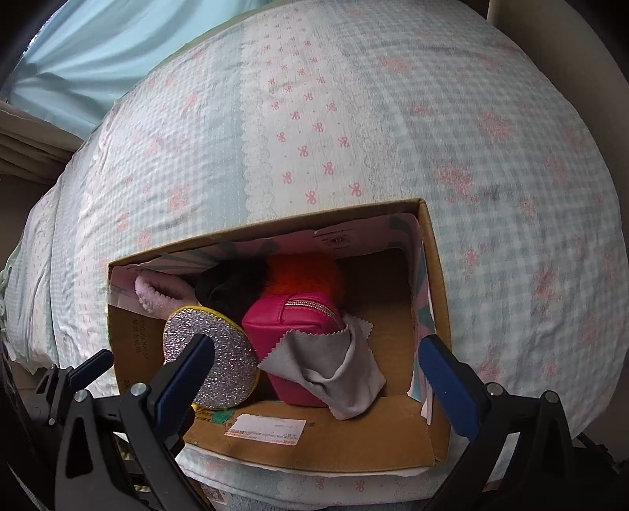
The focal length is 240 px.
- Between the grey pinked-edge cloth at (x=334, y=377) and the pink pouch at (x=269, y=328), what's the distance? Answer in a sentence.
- My estimate is 5.4 centimetres.
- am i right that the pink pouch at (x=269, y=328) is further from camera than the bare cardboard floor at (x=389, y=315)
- No
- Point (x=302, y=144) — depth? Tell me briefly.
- Approximately 25.1 centimetres.
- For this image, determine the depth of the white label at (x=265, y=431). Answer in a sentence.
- It's 16.0 centimetres away.
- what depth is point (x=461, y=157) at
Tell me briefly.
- Looks like 20.0 centimetres.
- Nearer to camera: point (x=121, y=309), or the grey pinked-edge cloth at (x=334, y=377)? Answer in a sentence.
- The grey pinked-edge cloth at (x=334, y=377) is closest.
